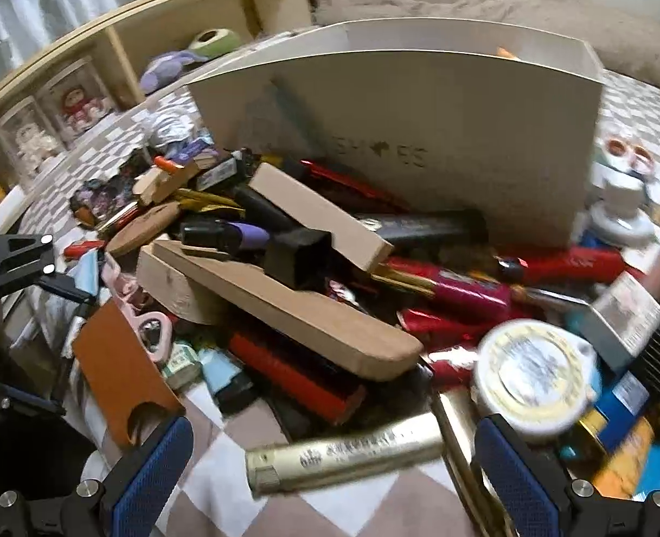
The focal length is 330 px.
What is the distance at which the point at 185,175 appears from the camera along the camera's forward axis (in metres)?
0.257

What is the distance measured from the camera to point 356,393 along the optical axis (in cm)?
12.7

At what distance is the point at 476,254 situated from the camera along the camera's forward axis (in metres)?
0.169

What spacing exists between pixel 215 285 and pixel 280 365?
0.154 ft

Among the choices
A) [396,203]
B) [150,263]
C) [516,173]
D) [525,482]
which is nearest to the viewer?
[525,482]

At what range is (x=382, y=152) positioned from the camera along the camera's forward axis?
197 mm

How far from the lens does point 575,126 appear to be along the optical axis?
0.112m

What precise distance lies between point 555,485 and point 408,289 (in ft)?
0.363

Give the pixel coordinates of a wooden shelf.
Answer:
[116,54]

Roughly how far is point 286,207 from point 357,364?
0.356 feet

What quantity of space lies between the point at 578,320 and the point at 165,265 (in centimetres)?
21.9

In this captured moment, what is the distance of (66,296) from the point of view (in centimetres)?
19.9

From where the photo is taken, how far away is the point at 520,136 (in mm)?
135

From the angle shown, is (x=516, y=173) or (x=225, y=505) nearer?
(x=225, y=505)

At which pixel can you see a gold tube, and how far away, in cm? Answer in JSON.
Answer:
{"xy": [343, 453], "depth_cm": 11.7}

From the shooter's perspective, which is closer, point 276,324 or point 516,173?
point 276,324

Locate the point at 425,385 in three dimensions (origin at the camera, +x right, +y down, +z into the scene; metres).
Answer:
(0.041, 0.048, 0.131)

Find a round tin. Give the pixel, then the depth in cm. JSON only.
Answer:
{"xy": [532, 374], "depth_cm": 10.9}

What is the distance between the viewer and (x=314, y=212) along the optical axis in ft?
0.568

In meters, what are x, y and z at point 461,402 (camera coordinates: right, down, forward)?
(0.055, 0.054, 0.123)
